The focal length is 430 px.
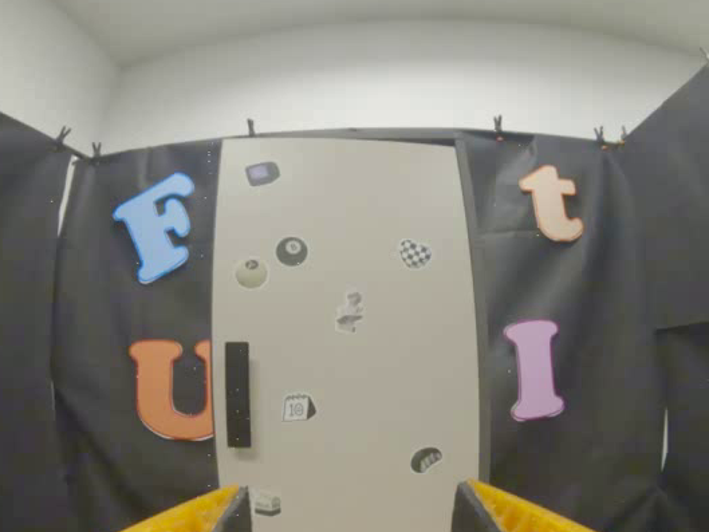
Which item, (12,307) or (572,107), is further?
(572,107)

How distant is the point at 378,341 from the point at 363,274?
95mm

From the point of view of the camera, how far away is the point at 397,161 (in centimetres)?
58.6

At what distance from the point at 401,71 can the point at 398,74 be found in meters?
0.022

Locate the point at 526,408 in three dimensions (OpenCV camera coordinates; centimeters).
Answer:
(45.1, 40.8, 99.8)

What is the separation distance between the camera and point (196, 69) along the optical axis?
67.33 inches

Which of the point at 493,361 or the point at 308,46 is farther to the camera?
the point at 308,46

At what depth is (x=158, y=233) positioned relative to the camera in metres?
1.105

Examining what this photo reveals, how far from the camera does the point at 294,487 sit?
1.421 feet

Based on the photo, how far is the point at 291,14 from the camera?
5.566 feet

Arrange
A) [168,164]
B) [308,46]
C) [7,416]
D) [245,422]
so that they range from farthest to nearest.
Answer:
[308,46], [168,164], [7,416], [245,422]

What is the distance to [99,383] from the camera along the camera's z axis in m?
0.980

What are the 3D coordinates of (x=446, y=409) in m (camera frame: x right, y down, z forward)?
(0.113, 0.194, 0.483)

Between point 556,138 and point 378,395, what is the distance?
1.147 metres

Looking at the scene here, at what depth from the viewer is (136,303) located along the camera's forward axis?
1065 millimetres

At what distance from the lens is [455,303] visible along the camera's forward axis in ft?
1.722

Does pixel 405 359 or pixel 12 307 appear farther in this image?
pixel 12 307

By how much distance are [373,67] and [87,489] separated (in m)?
1.984

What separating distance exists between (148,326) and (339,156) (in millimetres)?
779

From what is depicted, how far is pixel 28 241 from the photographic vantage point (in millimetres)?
951

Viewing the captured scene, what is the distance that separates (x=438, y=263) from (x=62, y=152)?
4.023 feet

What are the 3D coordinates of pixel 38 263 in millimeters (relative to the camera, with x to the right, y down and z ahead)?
(-885, -41, 977)

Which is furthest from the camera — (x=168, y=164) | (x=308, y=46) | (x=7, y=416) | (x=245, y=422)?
(x=308, y=46)
